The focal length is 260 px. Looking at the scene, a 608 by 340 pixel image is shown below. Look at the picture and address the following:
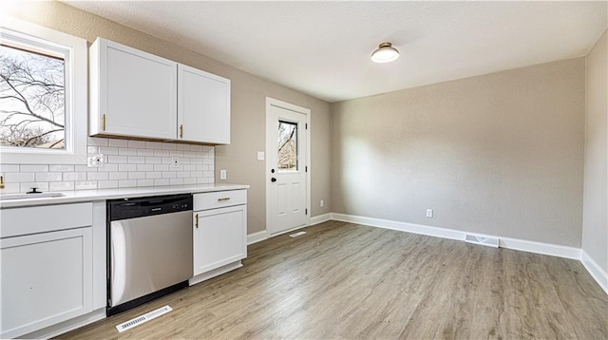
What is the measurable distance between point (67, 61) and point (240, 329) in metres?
2.53

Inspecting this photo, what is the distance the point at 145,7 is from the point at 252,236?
284cm

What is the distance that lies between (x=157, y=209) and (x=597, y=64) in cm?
453

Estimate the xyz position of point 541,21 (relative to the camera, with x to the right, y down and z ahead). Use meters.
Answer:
(2.13, -1.33, 2.33)

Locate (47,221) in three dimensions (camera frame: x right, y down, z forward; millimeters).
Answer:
(-1592, 322, 1611)

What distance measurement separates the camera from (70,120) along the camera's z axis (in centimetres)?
214

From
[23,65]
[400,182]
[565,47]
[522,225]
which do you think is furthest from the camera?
[400,182]

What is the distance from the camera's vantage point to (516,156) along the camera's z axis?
3.48 m

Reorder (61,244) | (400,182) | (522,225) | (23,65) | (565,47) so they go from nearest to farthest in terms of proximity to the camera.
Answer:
(61,244)
(23,65)
(565,47)
(522,225)
(400,182)

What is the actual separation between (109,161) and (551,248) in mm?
5067

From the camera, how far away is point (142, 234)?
6.59 feet

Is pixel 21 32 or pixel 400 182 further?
pixel 400 182

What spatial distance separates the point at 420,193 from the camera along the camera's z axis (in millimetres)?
4250

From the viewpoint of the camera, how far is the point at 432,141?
13.5ft

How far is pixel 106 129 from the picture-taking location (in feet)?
6.86

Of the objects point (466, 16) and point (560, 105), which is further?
point (560, 105)

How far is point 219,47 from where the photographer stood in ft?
9.42

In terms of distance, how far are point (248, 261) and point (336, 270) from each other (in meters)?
1.02

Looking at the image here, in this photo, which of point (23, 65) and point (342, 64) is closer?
point (23, 65)

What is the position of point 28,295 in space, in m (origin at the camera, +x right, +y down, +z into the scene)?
(-1.66, 0.76, 1.56)

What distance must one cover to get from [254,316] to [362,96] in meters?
4.09

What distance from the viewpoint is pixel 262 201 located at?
390cm

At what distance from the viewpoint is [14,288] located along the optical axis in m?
1.52
